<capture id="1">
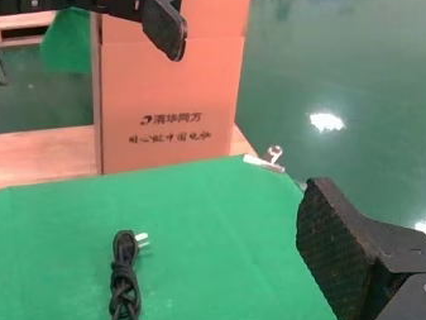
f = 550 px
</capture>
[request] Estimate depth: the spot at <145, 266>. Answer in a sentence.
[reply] It's roughly 77.4 cm from the lens.
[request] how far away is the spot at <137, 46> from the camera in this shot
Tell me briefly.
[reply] 145.0 cm from the camera.
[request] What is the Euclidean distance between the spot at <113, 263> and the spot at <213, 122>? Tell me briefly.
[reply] Close to 93.5 cm.
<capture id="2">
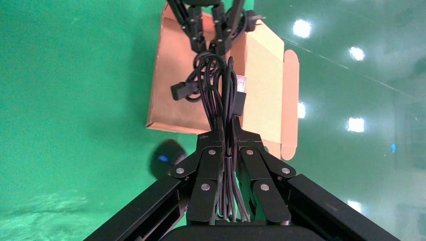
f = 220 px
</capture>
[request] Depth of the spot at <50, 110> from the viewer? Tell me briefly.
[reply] 33.0 cm or so.
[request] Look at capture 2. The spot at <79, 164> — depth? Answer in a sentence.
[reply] The spot at <79, 164> sits about 34.0 cm away.
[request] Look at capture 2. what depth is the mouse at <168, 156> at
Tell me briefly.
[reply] About 40.5 cm from the camera.
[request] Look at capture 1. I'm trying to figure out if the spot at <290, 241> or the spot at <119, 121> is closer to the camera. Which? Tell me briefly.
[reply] Looks like the spot at <290, 241>.
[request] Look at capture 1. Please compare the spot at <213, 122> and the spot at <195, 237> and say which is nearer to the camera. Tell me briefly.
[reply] The spot at <195, 237>.
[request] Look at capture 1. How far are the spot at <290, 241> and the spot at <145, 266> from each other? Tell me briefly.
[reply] Approximately 22.2 cm.
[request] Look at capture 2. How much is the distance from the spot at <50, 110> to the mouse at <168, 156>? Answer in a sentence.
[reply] It comes to 19.8 cm.
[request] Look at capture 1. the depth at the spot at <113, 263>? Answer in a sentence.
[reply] It's about 75.4 cm away.
